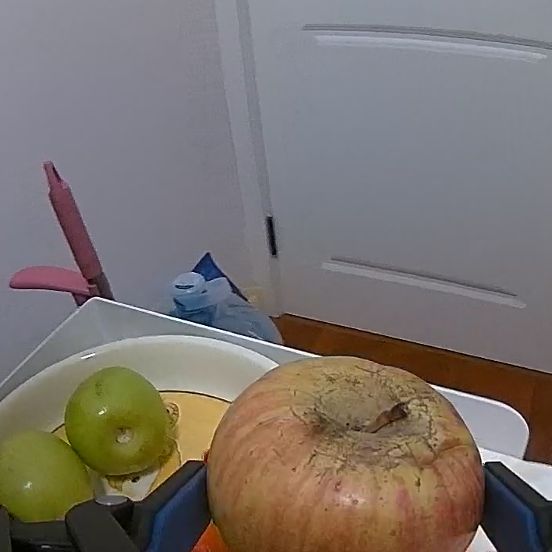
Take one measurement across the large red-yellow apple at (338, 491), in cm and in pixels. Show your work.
True size ≈ 6.0 cm
Endpoints: (208, 491), (483, 491)
Apparent size = 483 - 208 = 275 px
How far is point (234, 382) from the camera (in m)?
0.31
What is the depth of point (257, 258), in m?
1.48
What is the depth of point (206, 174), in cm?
121.9
